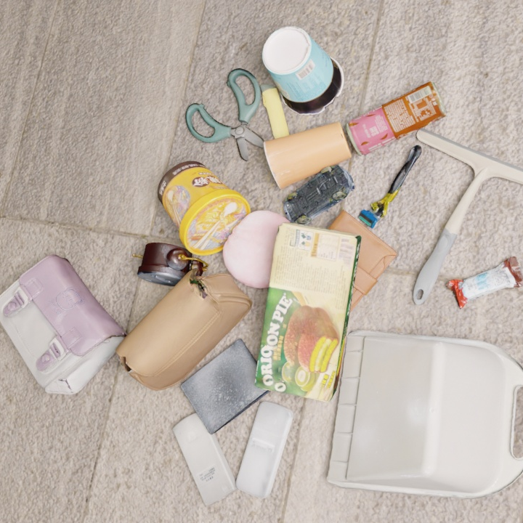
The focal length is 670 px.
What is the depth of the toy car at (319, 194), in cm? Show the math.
Edge pixels: (285, 216), (349, 173)
Physical size ≈ 12.0 cm
Apparent size = √((349 − 285)² + (216 − 173)²) = 77 px
Depth = focal length × physical size ÷ apparent size = 670 × 12.0 ÷ 77 = 104.4 cm
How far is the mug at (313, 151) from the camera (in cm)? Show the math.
Edge pixels: (268, 166), (346, 138)
Physical size ≈ 12.9 cm
Apparent size = √((346 − 268)² + (166 − 138)²) = 83 px
Depth = focal length × physical size ÷ apparent size = 670 × 12.9 ÷ 83 = 104.1 cm
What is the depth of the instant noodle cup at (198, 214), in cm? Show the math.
Edge pixels: (160, 180), (229, 235)
Physical size ≈ 14.0 cm
Apparent size = √((229 − 160)² + (235 − 180)²) = 88 px
Depth = focal length × physical size ÷ apparent size = 670 × 14.0 ÷ 88 = 106.6 cm
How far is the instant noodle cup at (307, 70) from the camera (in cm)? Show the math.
Edge pixels: (266, 39), (331, 102)
Physical size ≈ 14.2 cm
Apparent size = √((331 − 266)² + (102 − 39)²) = 91 px
Depth = focal length × physical size ÷ apparent size = 670 × 14.2 ÷ 91 = 104.5 cm
